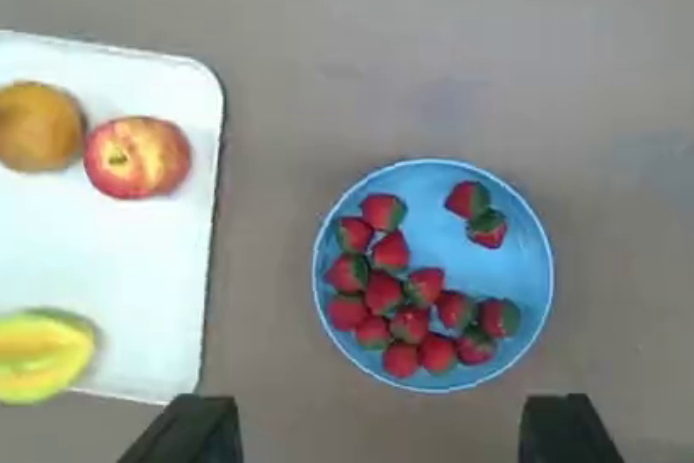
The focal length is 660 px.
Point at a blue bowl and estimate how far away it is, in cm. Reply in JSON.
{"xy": [427, 205], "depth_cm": 55.1}
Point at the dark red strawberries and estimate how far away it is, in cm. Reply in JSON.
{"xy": [388, 293], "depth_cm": 53.9}
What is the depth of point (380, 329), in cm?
54.5
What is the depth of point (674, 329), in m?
0.56
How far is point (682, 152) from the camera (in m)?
0.54
